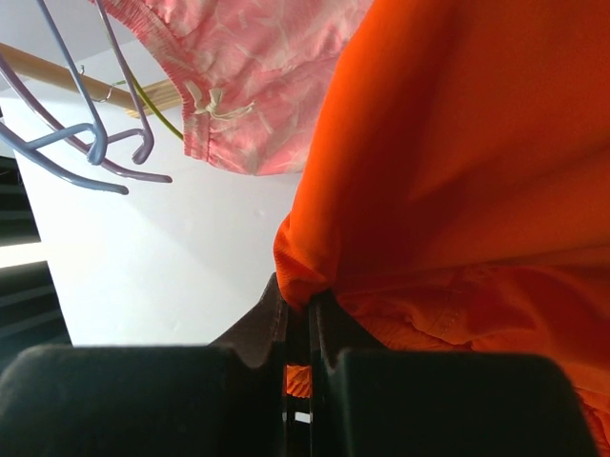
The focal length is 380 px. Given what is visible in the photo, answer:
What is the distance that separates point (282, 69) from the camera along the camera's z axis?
1.728 feet

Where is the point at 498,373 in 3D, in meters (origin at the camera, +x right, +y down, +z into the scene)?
(0.017, 0.013, 0.033)

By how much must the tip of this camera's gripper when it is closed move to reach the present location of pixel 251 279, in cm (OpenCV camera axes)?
(-11.0, 7.7, 62.3)

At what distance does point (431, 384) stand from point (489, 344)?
0.171 m

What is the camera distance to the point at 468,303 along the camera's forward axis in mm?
180

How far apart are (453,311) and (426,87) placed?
10.4cm

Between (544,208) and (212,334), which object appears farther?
(212,334)

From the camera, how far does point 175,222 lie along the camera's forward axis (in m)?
0.782

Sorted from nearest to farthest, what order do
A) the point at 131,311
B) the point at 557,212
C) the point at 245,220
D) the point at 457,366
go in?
the point at 457,366 → the point at 557,212 → the point at 245,220 → the point at 131,311

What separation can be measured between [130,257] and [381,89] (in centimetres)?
81.0

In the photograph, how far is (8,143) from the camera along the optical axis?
269mm

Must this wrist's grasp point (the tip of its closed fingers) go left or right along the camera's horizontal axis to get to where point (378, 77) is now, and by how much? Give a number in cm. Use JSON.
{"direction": "right", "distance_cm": 2.4}

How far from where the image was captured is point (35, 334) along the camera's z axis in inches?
76.29

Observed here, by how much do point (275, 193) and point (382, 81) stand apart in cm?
63.1

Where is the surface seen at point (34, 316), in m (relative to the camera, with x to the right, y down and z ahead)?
(-1.413, 0.438, 1.933)

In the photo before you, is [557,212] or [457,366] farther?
[557,212]

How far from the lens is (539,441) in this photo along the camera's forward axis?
30 millimetres

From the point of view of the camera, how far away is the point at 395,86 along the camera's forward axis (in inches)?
4.67

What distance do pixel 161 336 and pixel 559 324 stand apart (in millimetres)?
800

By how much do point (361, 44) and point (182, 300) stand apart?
2.532 ft

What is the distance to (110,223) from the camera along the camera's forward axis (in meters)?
0.808

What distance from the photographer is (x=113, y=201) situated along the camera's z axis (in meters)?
0.800

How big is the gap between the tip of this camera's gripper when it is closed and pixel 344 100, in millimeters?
71

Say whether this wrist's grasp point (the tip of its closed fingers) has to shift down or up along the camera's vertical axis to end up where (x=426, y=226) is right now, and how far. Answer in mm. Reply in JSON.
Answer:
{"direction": "up", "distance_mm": 22}

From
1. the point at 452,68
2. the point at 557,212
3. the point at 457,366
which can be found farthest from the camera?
the point at 557,212

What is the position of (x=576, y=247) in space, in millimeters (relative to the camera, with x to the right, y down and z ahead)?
(124, 7, 170)

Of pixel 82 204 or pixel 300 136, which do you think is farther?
pixel 82 204
